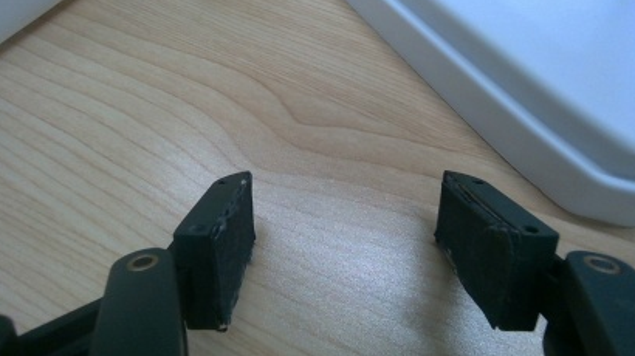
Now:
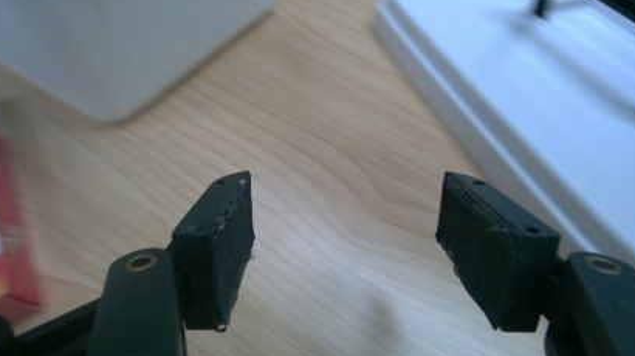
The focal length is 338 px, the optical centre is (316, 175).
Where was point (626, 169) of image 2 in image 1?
[591, 36]
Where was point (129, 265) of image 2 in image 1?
on the gripper
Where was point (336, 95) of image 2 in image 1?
[241, 13]
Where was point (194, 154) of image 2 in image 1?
[56, 98]
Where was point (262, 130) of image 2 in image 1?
[146, 62]
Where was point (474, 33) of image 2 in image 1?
out of view
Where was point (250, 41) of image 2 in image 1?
out of view
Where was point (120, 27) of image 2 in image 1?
out of view
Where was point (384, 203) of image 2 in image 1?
[298, 126]
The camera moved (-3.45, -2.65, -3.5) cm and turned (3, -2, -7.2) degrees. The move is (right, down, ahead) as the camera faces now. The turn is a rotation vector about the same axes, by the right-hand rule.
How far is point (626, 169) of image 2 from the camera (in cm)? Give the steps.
In image 1: (591, 36)
Lens distortion: small
Without the rotation = (591, 36) rotated by (-3, 2, 7.2) degrees = (621, 89)
Disparity in y = 89 − 169 = -80 px
Pixels from centre = 89 − 175 = -86 px
Depth = (focal length × move down − pixels from centre × move ahead) ÷ disparity = (338 × (-2.65) − (-86) × (-3.5)) ÷ (-80) = (-895.7 − 301) ÷ (-80) = -1196.7 ÷ (-80) = 15.0 cm
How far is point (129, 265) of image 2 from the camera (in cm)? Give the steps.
In image 1: it moves with the camera, so can't triangulate
Estimated depth ≈ 6.2 cm
